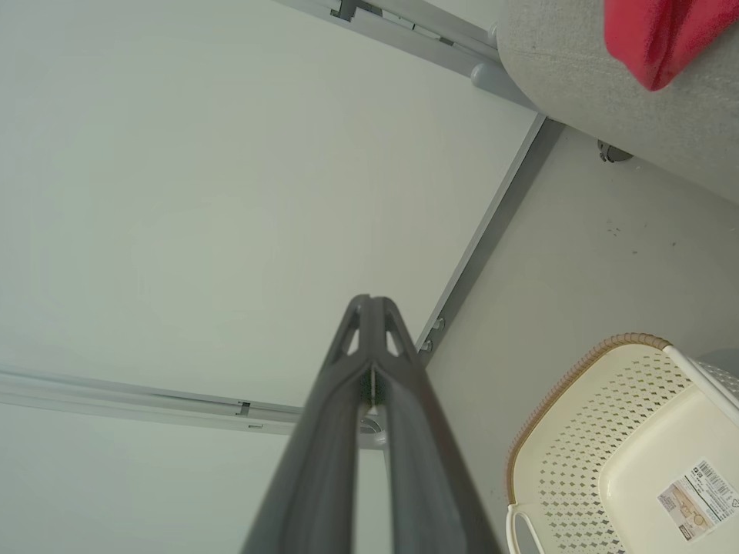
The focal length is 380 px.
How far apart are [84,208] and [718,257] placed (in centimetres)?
103.5

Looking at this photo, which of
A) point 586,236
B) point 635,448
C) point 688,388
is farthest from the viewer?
point 586,236

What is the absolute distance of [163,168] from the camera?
2.312 feet

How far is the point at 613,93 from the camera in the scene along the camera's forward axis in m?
0.262

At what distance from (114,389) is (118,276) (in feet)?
1.193

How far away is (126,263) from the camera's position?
800 mm

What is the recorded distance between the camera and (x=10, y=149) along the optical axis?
64.6 centimetres

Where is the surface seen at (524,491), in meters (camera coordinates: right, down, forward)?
(0.200, 0.278, 0.487)

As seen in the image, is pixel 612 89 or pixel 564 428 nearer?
pixel 612 89

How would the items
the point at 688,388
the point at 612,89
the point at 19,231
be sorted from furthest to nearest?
the point at 19,231
the point at 688,388
the point at 612,89

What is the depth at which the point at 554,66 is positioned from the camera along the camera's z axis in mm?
322

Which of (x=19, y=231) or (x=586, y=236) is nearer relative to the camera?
(x=586, y=236)

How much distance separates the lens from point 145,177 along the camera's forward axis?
2.328ft

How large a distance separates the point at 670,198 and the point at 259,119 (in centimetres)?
66.4

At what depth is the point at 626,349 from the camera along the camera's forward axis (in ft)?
1.306

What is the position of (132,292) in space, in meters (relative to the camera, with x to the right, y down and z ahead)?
(-0.543, 0.037, 0.841)

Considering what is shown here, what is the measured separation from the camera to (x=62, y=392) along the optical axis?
894 mm

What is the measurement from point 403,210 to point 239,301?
439 mm

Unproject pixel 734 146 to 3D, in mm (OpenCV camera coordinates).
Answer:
(188, -67, 191)

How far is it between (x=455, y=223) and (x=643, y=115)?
598mm

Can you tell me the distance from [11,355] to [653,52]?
1.297 meters

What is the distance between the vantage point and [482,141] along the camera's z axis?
0.750 m

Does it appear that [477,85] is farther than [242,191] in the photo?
No
